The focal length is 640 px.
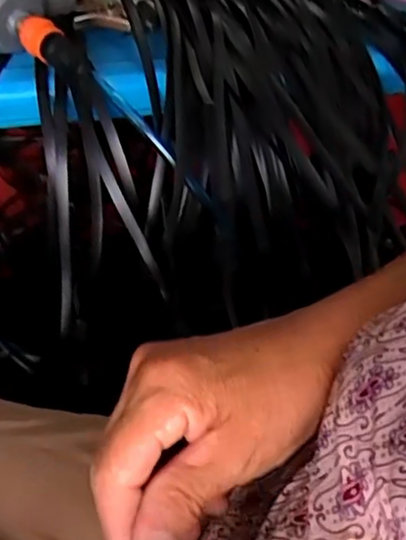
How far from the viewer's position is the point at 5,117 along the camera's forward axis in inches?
19.71

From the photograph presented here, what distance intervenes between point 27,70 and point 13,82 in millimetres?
17

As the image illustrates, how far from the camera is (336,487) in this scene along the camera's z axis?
8.87 inches

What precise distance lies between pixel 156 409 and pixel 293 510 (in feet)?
0.23

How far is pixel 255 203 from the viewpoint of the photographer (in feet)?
1.95

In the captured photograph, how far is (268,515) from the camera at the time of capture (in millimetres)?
266

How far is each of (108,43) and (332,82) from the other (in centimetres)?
19.0

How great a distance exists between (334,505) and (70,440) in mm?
199

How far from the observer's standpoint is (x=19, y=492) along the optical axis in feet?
1.14

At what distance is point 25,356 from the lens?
0.82 meters

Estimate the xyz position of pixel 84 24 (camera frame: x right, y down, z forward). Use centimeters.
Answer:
(-9.5, -19.7, 52.2)

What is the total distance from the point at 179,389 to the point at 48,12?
390 millimetres

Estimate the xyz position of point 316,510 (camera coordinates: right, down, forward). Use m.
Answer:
(0.039, 0.084, 0.222)

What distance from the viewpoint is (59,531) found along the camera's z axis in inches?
13.39

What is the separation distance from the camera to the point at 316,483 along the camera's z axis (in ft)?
0.75

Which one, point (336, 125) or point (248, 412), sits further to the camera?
point (336, 125)

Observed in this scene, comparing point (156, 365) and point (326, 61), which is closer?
point (156, 365)

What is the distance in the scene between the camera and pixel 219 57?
0.51 m

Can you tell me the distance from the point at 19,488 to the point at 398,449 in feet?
0.76

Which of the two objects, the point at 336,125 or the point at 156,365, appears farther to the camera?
the point at 336,125

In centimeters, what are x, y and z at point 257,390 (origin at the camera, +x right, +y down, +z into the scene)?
(2.2, 4.8, 25.6)
